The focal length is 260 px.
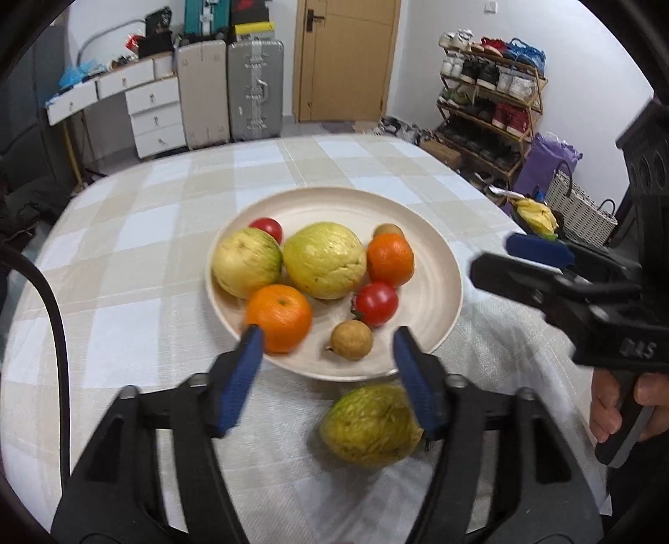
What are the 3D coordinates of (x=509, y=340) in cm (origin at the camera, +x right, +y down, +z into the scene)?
(17.2, 7.4, 19.1)

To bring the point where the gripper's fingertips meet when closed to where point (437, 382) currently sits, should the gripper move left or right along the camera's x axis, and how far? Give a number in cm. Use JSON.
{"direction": "right", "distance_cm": 3.7}

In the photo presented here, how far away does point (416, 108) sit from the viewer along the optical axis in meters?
2.137

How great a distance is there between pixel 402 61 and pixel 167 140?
240.7 centimetres

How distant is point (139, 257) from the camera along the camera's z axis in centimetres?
23.1

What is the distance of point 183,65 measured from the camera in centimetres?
112.4

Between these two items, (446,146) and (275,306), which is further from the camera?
(446,146)

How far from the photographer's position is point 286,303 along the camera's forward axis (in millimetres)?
157

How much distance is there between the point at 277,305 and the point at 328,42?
260.3cm

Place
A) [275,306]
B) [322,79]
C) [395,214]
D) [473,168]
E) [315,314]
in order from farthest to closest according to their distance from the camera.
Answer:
[322,79] → [473,168] → [395,214] → [315,314] → [275,306]

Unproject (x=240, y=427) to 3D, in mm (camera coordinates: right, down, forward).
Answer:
(-57, 108, 136)

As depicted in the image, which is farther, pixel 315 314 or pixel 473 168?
pixel 473 168

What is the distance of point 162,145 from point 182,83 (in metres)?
0.495

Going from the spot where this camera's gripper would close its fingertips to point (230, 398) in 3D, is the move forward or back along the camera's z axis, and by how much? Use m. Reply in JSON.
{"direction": "back", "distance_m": 0.059}

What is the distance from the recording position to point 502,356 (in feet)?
0.589

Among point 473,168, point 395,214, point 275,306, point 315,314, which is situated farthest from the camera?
point 473,168

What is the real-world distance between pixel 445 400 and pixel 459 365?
0.447 feet

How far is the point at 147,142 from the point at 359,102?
2048 mm

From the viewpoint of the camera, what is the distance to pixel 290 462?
0.123m

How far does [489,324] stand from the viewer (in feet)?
0.669

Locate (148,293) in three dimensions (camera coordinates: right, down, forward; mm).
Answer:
(-171, 31, 201)

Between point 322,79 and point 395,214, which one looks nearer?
point 395,214

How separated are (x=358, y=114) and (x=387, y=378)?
9.147 ft

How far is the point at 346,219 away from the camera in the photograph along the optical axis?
0.942 feet

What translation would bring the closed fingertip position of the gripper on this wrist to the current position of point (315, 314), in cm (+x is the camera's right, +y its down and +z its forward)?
(-1.0, 0.7, 7.3)

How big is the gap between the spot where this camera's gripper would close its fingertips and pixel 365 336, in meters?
0.036

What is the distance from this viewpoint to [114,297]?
190mm
